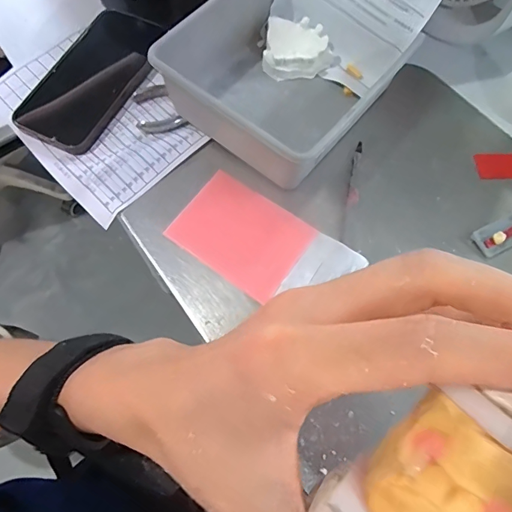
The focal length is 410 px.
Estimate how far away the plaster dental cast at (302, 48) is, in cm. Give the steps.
Edges: (262, 58), (335, 58)
True size across the view ≈ 6.8 cm
Size in pixels = 335 − 262 = 73 px
Distance from the camera = focal length × true size ÷ size in pixels = 410 × 6.8 ÷ 73 = 38.2 cm
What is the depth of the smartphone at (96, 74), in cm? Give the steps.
Edges: (142, 20), (41, 141)
True size across the view ≈ 15.2 cm
Size in pixels = √((142 − 41)² + (141 − 20)²) = 158 px
Distance from the camera = focal length × true size ÷ size in pixels = 410 × 15.2 ÷ 158 = 39.4 cm
